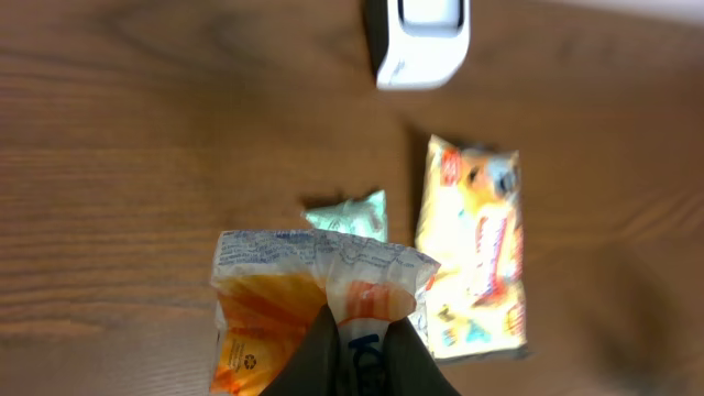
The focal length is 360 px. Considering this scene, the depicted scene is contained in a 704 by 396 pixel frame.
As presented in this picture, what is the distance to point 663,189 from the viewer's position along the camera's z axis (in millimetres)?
499

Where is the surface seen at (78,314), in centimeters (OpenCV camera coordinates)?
(-20.6, 8.6, 26.3)

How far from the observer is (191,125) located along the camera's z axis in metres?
0.309

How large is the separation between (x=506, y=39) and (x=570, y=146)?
0.159 metres

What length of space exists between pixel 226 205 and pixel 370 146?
0.149m

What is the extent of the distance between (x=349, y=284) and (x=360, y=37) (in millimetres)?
347

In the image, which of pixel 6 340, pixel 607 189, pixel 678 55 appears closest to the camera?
pixel 6 340

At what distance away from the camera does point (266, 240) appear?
0.110 m

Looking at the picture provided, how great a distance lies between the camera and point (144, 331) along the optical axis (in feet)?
0.902

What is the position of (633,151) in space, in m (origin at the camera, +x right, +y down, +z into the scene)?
(0.386, -0.066, 0.491)

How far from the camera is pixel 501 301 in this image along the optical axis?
0.334 m

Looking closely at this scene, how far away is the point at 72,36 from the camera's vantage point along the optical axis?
0.289 metres

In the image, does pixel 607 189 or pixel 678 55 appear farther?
pixel 678 55

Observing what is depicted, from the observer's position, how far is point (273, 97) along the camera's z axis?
0.336m

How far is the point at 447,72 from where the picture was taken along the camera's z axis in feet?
1.201

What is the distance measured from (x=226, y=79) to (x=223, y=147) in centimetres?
6.4

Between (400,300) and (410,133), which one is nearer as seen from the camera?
(400,300)

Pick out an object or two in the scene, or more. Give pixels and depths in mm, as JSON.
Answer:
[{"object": "orange-and-white packet", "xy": [288, 303], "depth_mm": 104}]
